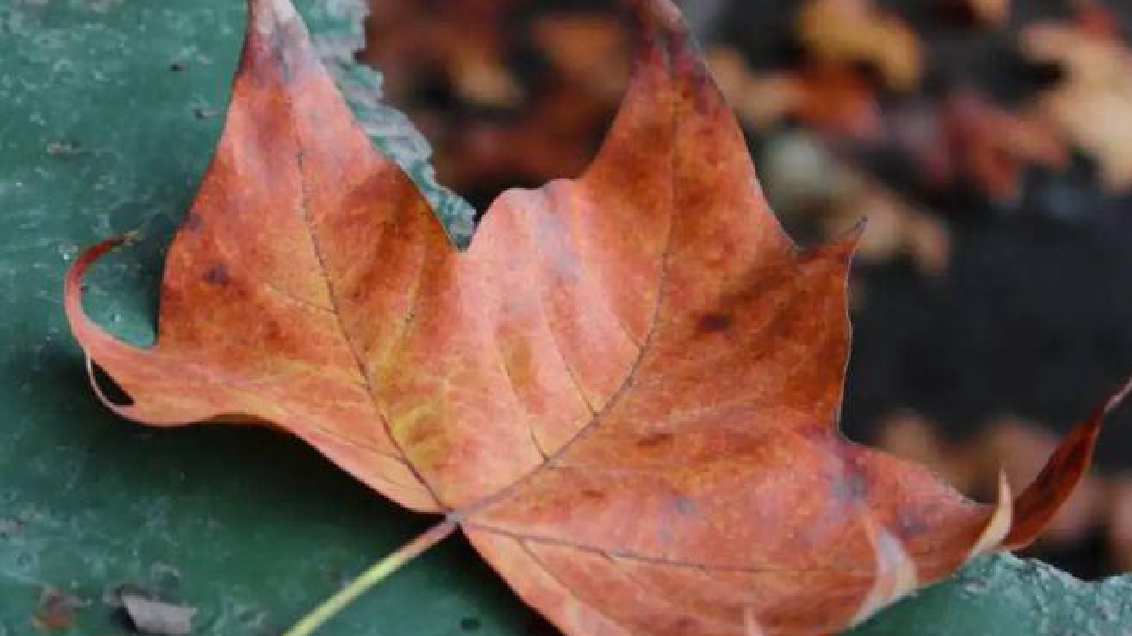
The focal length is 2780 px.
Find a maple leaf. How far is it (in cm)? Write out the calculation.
Location: (557, 378)
Endpoints: (109, 240), (1022, 542)
Size in the image = sqrt((1022 - 109)^2 + (542 - 240)^2) = 962 px
True size ≈ 13.9 cm
Depth = focal length * true size / size in the image = 2780 * 13.9 / 962 = 40.2 cm
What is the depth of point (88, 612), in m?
0.38
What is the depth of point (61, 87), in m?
0.47
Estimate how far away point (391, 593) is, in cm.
38.5
